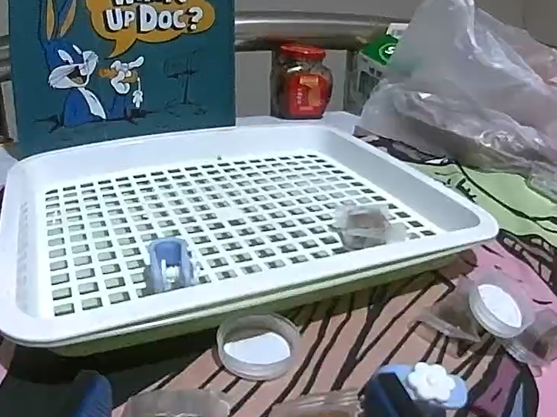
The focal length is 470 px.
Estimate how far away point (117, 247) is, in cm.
30.4
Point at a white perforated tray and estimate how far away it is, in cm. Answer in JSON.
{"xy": [253, 196], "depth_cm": 37.6}
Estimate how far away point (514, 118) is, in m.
0.467
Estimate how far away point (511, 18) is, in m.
2.102
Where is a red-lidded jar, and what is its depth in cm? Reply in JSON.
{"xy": [301, 84], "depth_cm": 61.3}
